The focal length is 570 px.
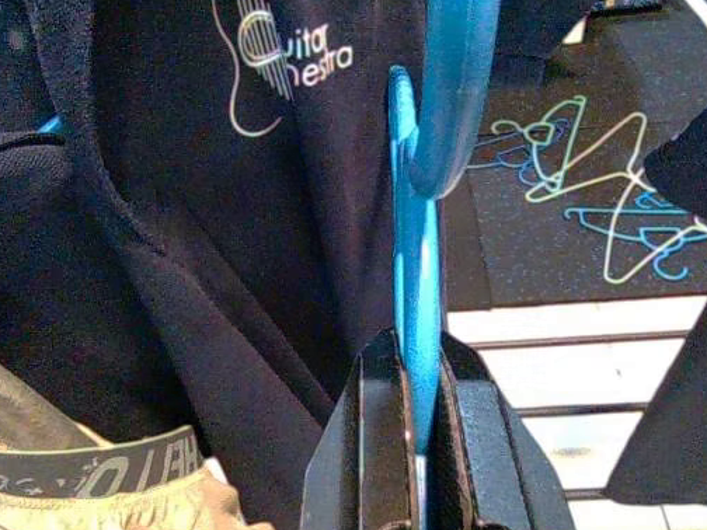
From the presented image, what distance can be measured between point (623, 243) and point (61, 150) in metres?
1.090

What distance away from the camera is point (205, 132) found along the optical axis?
220 millimetres

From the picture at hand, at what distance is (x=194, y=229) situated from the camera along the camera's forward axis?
0.237 meters

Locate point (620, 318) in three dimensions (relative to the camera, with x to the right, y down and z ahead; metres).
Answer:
(0.472, 0.096, 0.986)

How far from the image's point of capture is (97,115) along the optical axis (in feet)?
0.587

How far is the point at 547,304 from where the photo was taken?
3.345 feet

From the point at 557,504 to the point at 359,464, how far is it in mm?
25

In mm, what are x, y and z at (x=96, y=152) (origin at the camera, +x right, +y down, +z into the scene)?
(-80, -35, 178)

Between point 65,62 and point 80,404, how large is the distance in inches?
5.75

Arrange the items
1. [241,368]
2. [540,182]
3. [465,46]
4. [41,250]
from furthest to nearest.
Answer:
[540,182] → [241,368] → [41,250] → [465,46]

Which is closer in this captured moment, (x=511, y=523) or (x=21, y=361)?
(x=511, y=523)

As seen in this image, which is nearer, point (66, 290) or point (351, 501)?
point (351, 501)

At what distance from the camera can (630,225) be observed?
111.3cm

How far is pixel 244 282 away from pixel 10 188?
4.44 inches

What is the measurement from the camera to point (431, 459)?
0.265 ft

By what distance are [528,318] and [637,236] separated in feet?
0.977

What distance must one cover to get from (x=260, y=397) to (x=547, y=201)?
1.019 metres

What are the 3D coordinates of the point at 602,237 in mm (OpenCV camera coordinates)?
(490, -54, 1103)

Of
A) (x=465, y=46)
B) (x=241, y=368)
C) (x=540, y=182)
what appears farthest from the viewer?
(x=540, y=182)

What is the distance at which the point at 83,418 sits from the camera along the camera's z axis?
0.244 m

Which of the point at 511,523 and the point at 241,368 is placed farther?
the point at 241,368

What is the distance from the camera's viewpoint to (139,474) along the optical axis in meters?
0.248

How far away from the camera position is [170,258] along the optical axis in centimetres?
22.4
